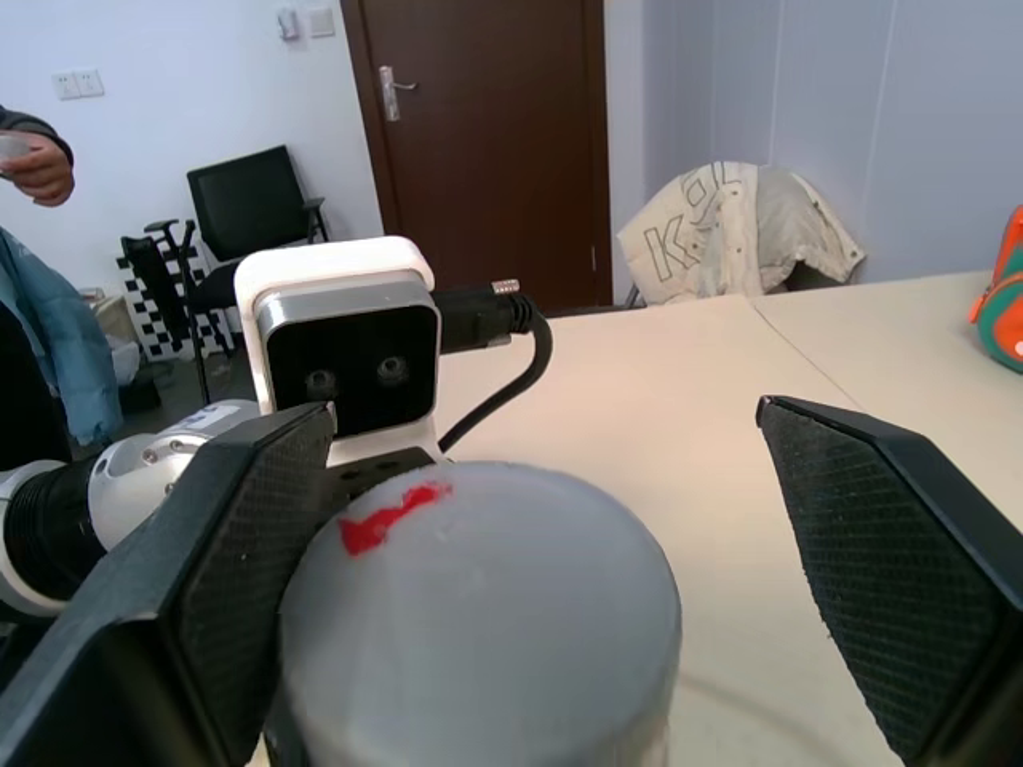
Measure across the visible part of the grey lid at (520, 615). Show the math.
Real span ≈ 4.6 cm
Edge pixels: (282, 615), (680, 615)
Apparent span = 680 - 282 = 398 px
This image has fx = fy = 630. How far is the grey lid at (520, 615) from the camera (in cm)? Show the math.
Distance = focal length * real span / apparent span = 630 * 4.6 / 398 = 7.3 cm
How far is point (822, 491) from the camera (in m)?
0.083
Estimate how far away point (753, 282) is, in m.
1.176
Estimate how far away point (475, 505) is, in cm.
8.3
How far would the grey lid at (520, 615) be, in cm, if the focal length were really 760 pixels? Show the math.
Distance = focal length * real span / apparent span = 760 * 4.6 / 398 = 8.8 cm
